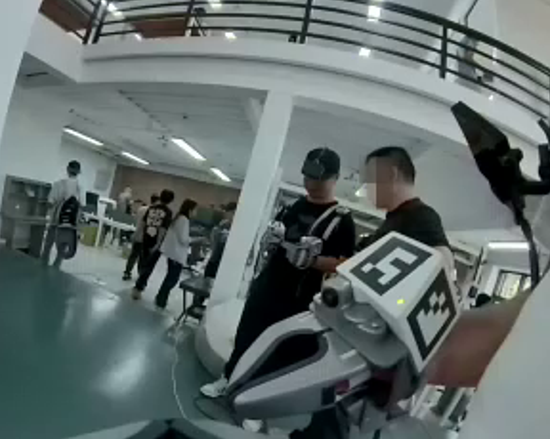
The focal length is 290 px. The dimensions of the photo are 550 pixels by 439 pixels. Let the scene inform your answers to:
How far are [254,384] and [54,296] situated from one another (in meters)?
3.139

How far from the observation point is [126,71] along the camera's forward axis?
3078 mm

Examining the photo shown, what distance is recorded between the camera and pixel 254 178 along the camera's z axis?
9.324ft

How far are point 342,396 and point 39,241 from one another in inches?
197.65

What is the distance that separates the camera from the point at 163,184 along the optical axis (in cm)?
569.4

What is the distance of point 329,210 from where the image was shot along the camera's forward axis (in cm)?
170.1

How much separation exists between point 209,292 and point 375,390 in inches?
120.15

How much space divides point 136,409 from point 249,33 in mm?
3797

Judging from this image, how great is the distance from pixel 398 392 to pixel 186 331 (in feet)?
10.036

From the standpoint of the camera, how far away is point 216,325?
2.295 m

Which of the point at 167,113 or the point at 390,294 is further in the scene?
the point at 167,113

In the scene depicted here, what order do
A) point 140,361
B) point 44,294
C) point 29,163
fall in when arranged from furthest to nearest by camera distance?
point 29,163 → point 44,294 → point 140,361

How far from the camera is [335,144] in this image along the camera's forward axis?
14.135 ft

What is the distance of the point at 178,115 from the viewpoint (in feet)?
15.274

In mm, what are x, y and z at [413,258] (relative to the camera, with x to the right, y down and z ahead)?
(109, 26, 233)

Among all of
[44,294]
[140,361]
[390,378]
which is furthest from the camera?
[44,294]

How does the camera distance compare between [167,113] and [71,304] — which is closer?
[71,304]

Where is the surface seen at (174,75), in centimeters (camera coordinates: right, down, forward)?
(-97.0, -161.8, 299.1)

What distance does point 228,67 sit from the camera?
9.535ft

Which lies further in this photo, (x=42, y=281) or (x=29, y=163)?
(x=29, y=163)

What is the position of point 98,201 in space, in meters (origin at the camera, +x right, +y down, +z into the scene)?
(-3.364, -0.499, 4.988)

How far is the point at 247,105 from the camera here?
3551 millimetres

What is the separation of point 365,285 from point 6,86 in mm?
1669
